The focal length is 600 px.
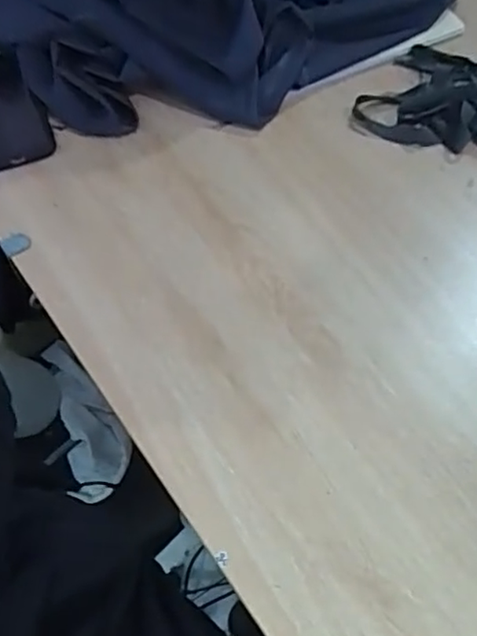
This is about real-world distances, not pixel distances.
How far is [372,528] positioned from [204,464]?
0.133 m

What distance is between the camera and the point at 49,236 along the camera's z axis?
1.933 feet

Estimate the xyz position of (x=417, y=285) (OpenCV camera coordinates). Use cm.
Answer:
(15.5, -2.3, 51.6)

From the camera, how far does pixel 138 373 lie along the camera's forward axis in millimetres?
496

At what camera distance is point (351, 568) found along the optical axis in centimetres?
37.7

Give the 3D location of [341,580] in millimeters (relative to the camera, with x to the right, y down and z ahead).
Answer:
(70, 180, 373)

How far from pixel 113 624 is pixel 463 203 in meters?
0.465

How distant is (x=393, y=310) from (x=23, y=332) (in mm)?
569

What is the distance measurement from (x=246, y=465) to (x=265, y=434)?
0.028 metres

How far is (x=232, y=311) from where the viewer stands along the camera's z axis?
1.696 feet

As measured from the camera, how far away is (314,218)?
574 millimetres

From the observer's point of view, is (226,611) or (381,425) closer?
(226,611)

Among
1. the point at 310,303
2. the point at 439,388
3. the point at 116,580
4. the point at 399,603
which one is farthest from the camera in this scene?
the point at 310,303

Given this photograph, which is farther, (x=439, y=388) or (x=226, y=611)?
(x=439, y=388)

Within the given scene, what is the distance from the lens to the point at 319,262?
543 millimetres

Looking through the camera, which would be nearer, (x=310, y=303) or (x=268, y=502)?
(x=268, y=502)

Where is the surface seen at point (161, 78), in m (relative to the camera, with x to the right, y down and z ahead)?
(-0.070, -0.224, 0.672)

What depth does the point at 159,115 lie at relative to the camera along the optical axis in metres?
0.675

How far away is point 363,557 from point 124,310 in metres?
0.288

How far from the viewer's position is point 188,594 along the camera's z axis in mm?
385

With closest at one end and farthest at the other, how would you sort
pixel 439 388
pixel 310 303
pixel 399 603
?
pixel 399 603
pixel 439 388
pixel 310 303

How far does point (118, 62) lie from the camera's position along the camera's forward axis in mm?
665

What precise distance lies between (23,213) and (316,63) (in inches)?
12.78
